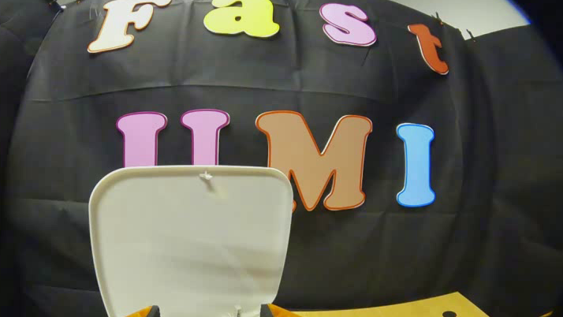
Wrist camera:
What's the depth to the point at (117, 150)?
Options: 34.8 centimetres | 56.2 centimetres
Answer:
56.2 centimetres
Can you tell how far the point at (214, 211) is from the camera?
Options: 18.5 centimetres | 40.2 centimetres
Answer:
18.5 centimetres
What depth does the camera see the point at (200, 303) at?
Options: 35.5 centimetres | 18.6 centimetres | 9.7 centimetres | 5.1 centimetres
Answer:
18.6 centimetres
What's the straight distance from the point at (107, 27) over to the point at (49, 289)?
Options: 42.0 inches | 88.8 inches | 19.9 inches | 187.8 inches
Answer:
42.0 inches
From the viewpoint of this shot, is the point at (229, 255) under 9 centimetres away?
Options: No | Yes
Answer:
No
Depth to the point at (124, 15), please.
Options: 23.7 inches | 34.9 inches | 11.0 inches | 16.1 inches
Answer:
23.7 inches
